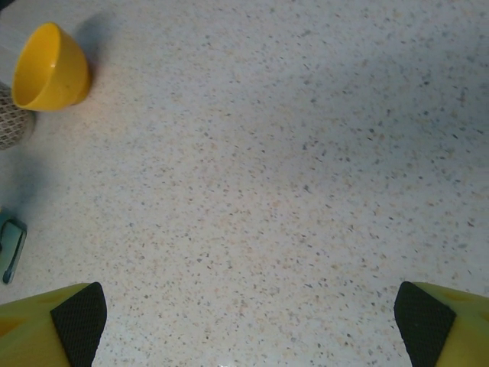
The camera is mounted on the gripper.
For the tool tip to get to the yellow bowl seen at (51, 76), move it 22.3cm to the left, 3.5cm up and 28.8cm forward.
